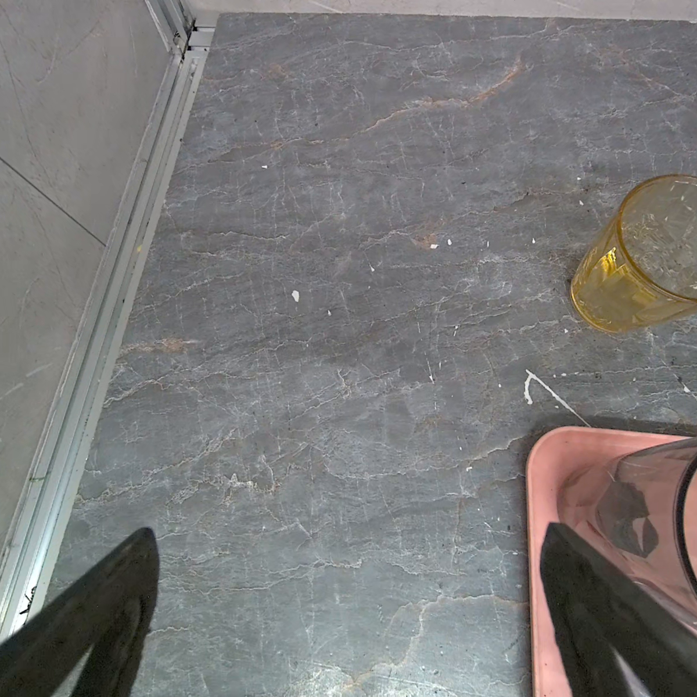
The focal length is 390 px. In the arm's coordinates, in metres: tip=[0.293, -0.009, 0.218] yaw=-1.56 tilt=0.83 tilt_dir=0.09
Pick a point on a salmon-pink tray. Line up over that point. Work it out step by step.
Salmon-pink tray: pixel (570, 448)
Going straight down, the gripper lands at: (371, 512)
Gap right in the image ~ 0.147 m
Gap up in the image ~ 0.039 m
Image right, in the arm's axes = (cos(yaw), sin(yaw)) = (cos(-1.56), sin(-1.56)) = (0.011, -1.000)
Image up, in the arm's axes = (-sin(yaw), cos(yaw)) = (1.000, 0.011)
Move = gap right * image right + gap up * image up = 0.147 * (0.011, -1.000) + 0.039 * (1.000, 0.011) = (0.041, -0.147) m
Target = tip + move = (0.293, -0.009) + (0.041, -0.147) = (0.334, -0.156) m
Distance to move = sqrt(0.041**2 + (-0.147)**2) = 0.153 m
Lined up already (within 0.02 m)? 0.153 >= 0.02, so no
